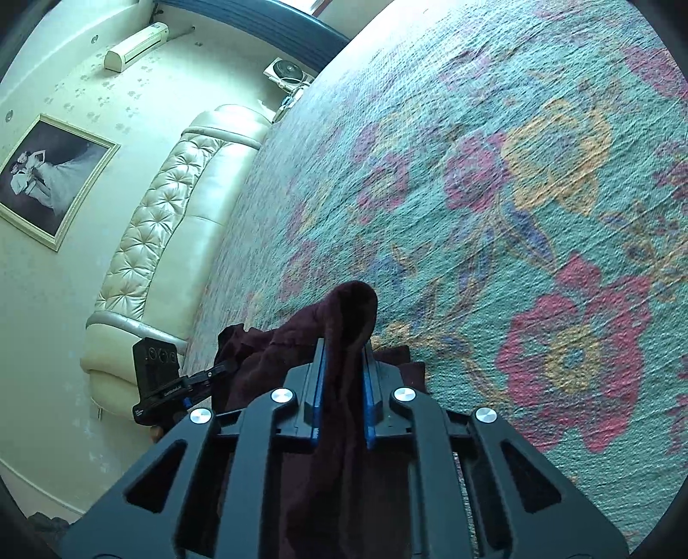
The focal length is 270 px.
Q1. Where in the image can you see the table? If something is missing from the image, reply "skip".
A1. skip

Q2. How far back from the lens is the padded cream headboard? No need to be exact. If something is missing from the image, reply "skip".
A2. 119 cm

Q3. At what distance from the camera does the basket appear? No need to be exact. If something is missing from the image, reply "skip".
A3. skip

